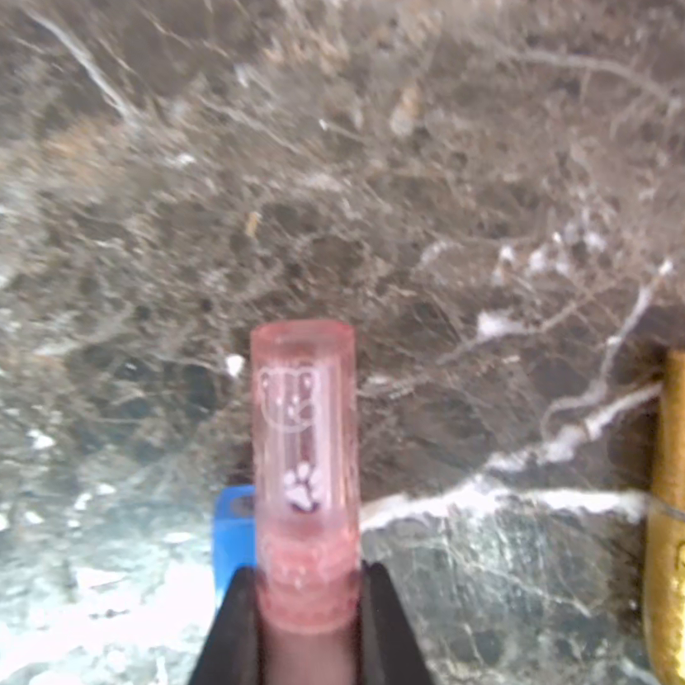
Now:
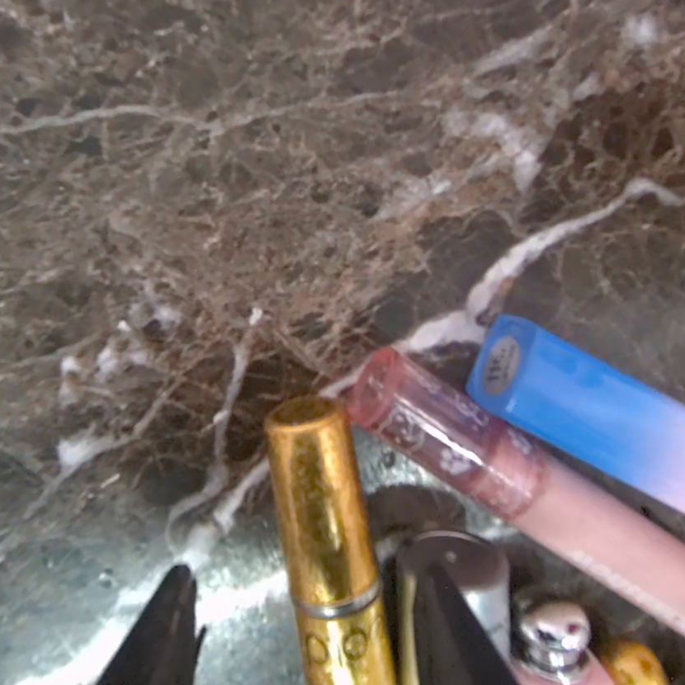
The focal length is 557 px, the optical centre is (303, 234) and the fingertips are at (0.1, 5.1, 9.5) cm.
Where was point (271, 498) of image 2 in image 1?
[650, 421]
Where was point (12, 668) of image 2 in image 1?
[392, 480]
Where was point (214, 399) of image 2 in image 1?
[613, 324]
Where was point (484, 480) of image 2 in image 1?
out of view
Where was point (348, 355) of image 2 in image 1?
out of view
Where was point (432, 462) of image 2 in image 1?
out of view
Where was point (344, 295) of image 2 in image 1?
out of view
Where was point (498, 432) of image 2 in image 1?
out of view
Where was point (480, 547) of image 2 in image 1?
out of view
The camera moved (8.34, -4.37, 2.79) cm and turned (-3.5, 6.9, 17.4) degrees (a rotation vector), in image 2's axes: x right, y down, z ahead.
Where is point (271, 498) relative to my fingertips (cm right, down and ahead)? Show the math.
In image 1: (650, 421)
Lens distortion: small
With the camera's turn undone = (650, 421) rotated by (3.5, -6.9, -17.4) degrees = (591, 280)
Disparity in x = 591 - 271 = 320 px
Pixels from centre = 591 - 303 = 288 px
Depth = (focal length * move right - pixels from centre * move ahead) / disparity = (557 * 8.34 - 288 * 2.79) / 320 = (4645.38 - 803.52) / 320 = 3841.86 / 320 = 12.0 cm
Right of the camera: about -0.7 cm
Down from the camera: about 5.3 cm
From the fingertips = (right, down, depth) - fingertips = (-0.7, 5.3, 12.0) - (0.1, 5.1, 9.5) = (-0.8, 0.2, 2.5) cm
Is that point where the fingertips would close? no
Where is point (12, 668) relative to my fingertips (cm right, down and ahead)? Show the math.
In image 1: (392, 480)
Lens distortion: small
With the camera's turn undone = (392, 480) rotated by (3.5, -6.9, -17.4) degrees = (385, 411)
Disparity in x = 385 - 12 = 373 px
Pixels from centre = 385 - 303 = 82 px
Depth = (focal length * move right - pixels from centre * move ahead) / disparity = (557 * 8.34 - 82 * 2.79) / 373 = (4645.38 - 228.78) / 373 = 4416.6 / 373 = 11.8 cm
Right of the camera: about -6.2 cm
Down from the camera: about 8.6 cm
From the fingertips = (right, down, depth) - fingertips = (-6.2, 8.6, 11.8) - (0.1, 5.1, 9.5) = (-6.3, 3.5, 2.3) cm
Is that point where the fingertips would close? no
